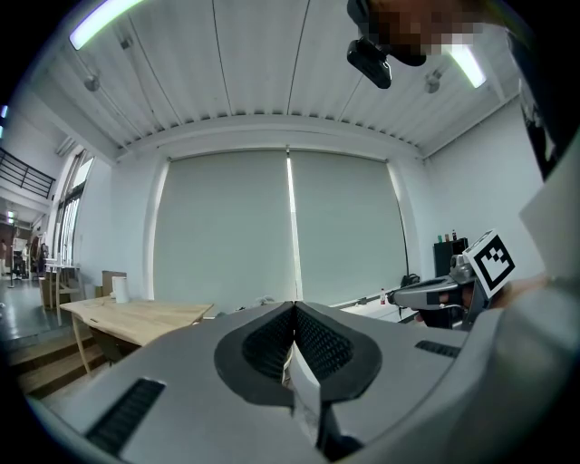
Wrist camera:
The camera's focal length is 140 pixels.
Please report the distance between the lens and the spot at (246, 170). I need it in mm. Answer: That's 1596 mm.
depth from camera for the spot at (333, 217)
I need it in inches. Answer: Around 64.5 in.
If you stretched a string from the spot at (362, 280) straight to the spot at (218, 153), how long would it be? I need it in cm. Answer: About 253.9 cm.
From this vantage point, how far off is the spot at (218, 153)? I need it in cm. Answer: 157.6 cm or so.
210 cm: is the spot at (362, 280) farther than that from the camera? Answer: No
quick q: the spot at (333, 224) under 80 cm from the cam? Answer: No
